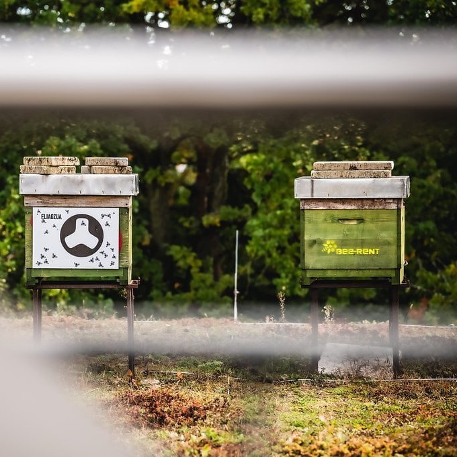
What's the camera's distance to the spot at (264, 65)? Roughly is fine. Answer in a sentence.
Measured from the camera, the spot at (264, 65) is 2.7 m away.
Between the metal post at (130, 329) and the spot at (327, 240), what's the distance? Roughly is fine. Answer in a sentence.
The spot at (327, 240) lies at a distance from the metal post at (130, 329) of about 1.8 m.
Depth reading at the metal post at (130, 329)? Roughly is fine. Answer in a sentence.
The distance from the camera to the metal post at (130, 329) comes out to 4.5 m.
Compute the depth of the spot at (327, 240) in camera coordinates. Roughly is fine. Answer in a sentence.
The spot at (327, 240) appears at a camera distance of 5.8 m.
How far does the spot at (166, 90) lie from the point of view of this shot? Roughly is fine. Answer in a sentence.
The distance between the lens and the spot at (166, 90) is 2.7 m.
